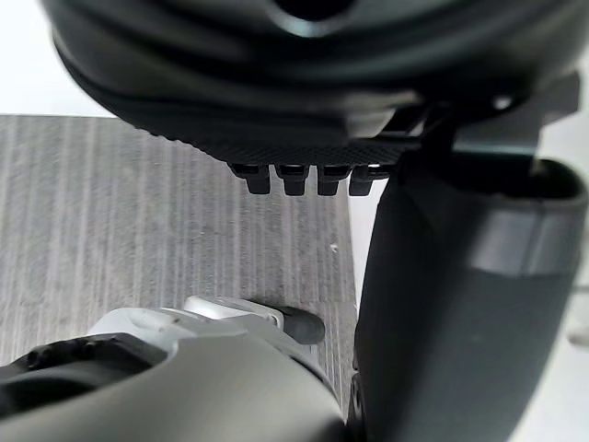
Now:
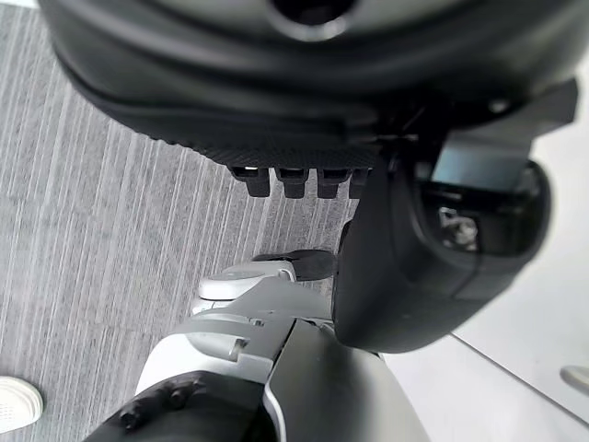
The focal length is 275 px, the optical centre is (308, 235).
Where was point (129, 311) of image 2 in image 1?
hidden
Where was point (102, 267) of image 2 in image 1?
hidden
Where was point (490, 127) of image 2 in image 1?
on the gripper
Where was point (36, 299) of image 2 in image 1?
out of view
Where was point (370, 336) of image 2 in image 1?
on the gripper
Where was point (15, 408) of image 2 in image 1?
out of view
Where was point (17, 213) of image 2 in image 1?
out of view
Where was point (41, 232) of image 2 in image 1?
out of view
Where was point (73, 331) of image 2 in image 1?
out of view
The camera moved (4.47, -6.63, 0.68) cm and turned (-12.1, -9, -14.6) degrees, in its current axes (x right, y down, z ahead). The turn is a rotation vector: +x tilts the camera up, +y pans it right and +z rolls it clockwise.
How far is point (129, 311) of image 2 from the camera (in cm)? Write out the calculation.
Same point in image 1: hidden, so can't triangulate
Estimated depth ≈ 61.8 cm
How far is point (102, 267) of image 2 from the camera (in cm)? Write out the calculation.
Same point in image 1: hidden, so can't triangulate
Estimated depth ≈ 61.1 cm
